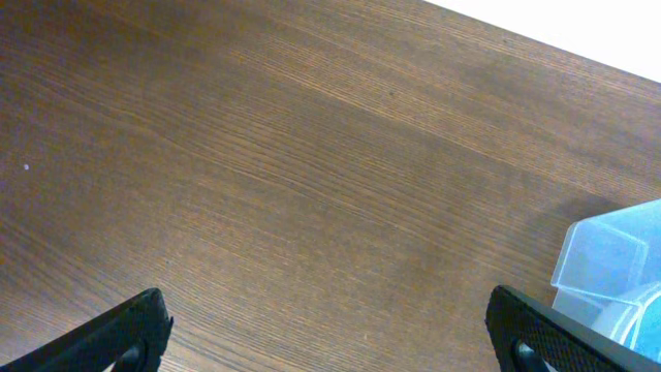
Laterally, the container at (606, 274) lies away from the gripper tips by 253 mm to the right.
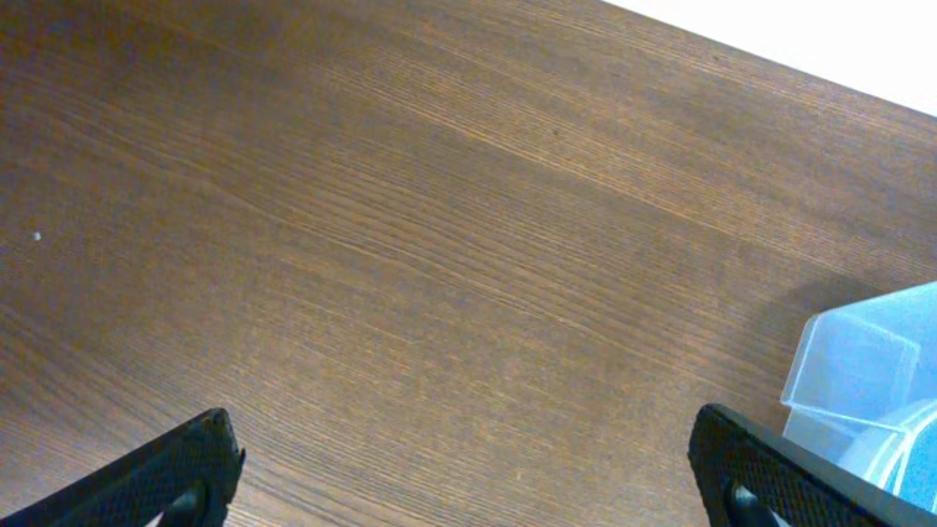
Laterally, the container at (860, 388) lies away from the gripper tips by 253 mm to the right.
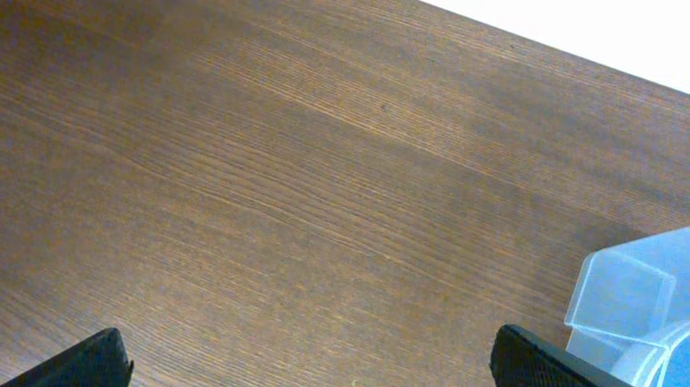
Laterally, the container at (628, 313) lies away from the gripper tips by 253 mm to the right.
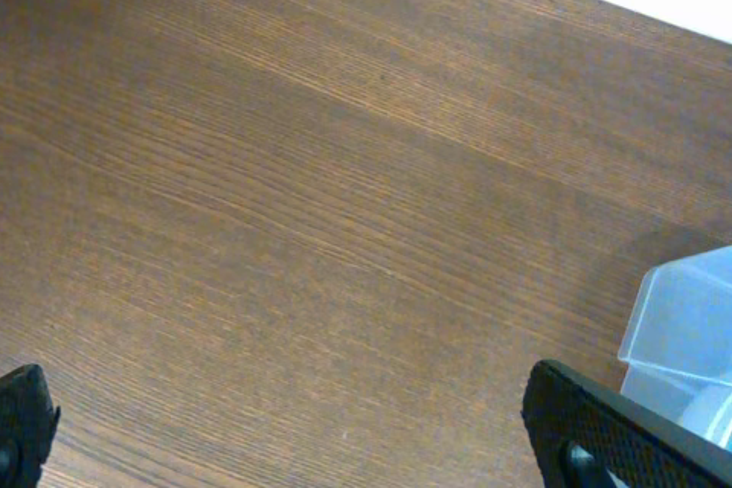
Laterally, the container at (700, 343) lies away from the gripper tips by 254 mm to the right.
